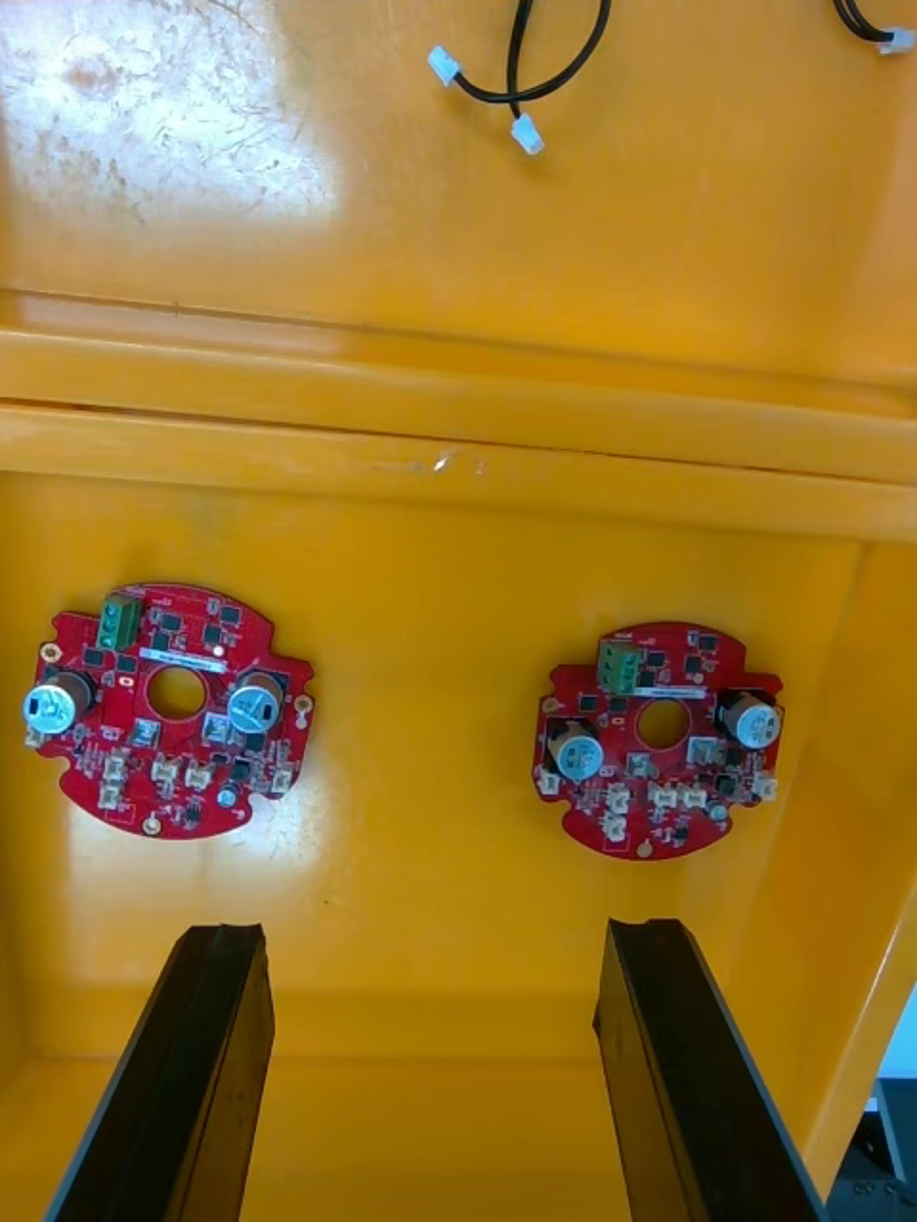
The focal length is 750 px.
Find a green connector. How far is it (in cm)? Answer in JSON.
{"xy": [119, 621], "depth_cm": 23.4}
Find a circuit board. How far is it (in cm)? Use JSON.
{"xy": [660, 739], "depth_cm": 27.4}
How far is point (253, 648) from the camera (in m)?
0.252
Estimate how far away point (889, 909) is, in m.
0.247
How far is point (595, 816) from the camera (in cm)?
27.3
